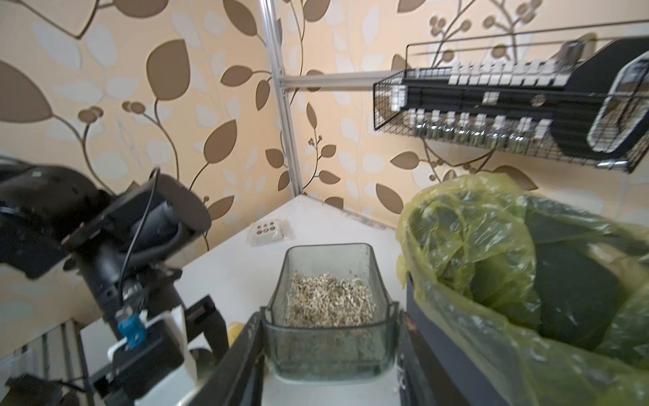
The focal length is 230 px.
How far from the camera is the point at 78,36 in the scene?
0.47m

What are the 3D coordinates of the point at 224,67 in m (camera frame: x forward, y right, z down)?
(0.700, -0.327, -0.380)

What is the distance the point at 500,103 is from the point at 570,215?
0.563ft

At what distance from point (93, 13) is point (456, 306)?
80.9 cm

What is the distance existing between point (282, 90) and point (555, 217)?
820 mm

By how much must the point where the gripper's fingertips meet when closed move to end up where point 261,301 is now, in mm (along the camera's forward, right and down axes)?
(463, -170, 184)

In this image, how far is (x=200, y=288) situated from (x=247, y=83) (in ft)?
2.01

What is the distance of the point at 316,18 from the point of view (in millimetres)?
661

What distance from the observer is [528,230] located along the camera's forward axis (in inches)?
11.27

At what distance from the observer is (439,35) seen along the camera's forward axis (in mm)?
487

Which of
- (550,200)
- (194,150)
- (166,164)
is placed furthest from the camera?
(194,150)

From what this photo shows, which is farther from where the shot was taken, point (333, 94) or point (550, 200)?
point (333, 94)

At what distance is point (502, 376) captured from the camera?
0.533 ft

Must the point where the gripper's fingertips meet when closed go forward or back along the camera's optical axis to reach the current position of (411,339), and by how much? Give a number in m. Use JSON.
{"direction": "back", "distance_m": 0.017}

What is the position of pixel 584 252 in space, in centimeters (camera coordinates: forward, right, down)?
(25.4, 28.5, 5.6)

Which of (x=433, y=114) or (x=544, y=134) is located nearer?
(x=544, y=134)

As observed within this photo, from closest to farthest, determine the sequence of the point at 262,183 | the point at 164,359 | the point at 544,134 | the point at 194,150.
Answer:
the point at 164,359 < the point at 544,134 < the point at 194,150 < the point at 262,183

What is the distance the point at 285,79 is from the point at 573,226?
820 millimetres

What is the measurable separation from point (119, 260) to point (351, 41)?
65.9 centimetres

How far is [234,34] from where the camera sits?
703 mm

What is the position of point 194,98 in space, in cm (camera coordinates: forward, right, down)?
(65.3, -39.0, -27.2)

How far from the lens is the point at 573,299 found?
27.4cm

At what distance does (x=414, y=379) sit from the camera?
2.69 inches

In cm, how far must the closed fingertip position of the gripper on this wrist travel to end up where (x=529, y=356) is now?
14.8

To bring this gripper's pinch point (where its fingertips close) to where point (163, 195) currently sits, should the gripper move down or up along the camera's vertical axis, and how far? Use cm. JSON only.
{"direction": "up", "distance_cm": 5.5}

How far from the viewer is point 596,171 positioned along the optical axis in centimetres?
41.4

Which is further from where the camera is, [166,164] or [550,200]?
[166,164]
